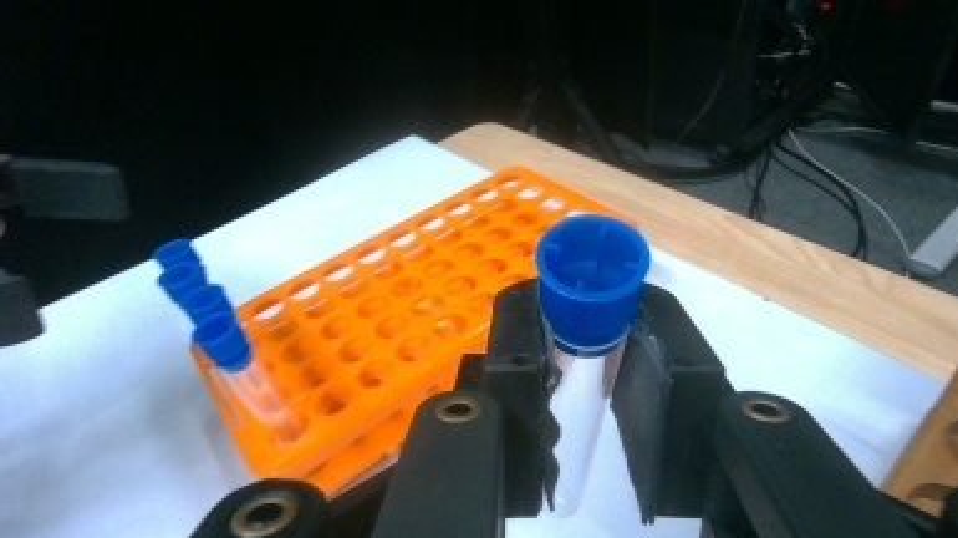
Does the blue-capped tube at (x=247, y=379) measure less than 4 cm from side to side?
Yes.
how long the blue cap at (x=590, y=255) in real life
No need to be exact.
About 2 cm.
